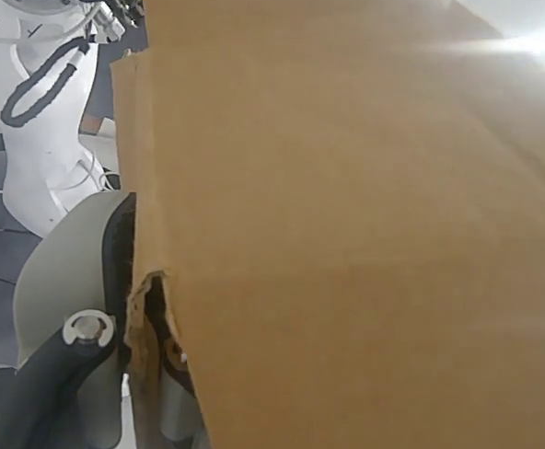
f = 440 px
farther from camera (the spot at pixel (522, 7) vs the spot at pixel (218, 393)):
The spot at pixel (522, 7).
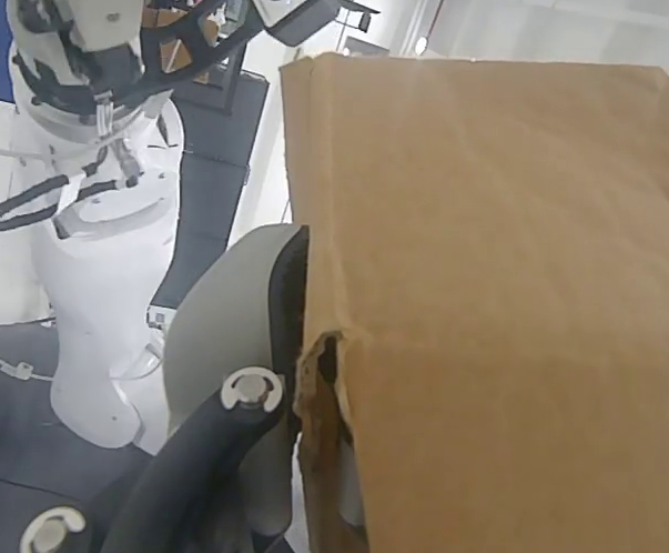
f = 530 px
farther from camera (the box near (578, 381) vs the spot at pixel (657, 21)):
The spot at pixel (657, 21).
